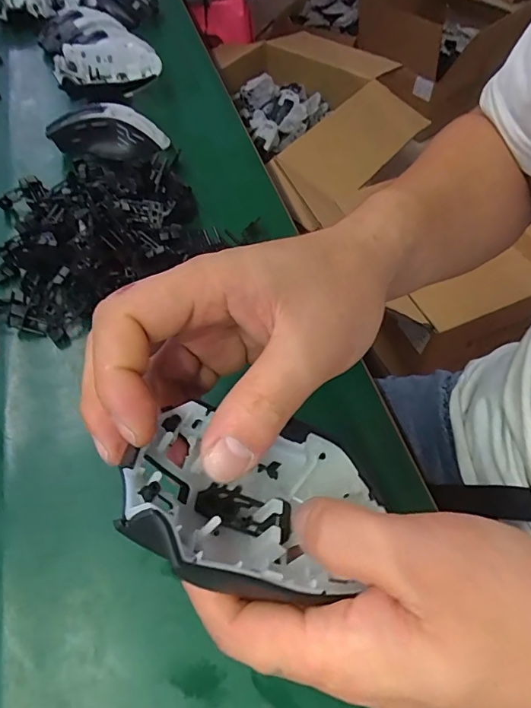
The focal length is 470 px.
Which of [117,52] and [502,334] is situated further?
[502,334]

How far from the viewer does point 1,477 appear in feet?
0.95

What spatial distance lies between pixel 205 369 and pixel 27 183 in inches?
11.63

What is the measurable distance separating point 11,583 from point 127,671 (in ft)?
0.26

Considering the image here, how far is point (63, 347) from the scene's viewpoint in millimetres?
350

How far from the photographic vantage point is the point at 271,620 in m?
0.17

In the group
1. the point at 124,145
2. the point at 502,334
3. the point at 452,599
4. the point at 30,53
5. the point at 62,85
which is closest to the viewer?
the point at 452,599

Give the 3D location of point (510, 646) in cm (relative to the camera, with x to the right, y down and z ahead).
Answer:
(7.2, 8.6, 13.9)

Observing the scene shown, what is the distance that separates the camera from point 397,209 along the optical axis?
258 millimetres

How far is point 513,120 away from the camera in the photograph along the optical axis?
0.32 m

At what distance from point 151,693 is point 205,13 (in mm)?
1421

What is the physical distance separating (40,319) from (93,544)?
0.575 feet

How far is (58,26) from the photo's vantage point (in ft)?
1.85

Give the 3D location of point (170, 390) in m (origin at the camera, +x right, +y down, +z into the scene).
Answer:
(-0.045, 0.017, 0.222)

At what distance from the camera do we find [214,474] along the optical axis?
17.6cm

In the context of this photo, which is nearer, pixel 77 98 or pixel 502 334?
pixel 77 98

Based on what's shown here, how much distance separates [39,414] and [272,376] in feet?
0.68

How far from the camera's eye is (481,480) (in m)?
0.33

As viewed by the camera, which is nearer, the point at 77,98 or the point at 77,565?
the point at 77,565

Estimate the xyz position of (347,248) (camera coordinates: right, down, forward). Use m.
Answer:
(0.037, -0.048, 0.214)

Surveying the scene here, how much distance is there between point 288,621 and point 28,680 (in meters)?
0.16

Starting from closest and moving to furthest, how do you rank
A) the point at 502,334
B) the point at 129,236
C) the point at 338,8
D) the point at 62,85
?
the point at 129,236 < the point at 62,85 < the point at 502,334 < the point at 338,8

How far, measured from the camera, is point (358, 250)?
21.8 cm
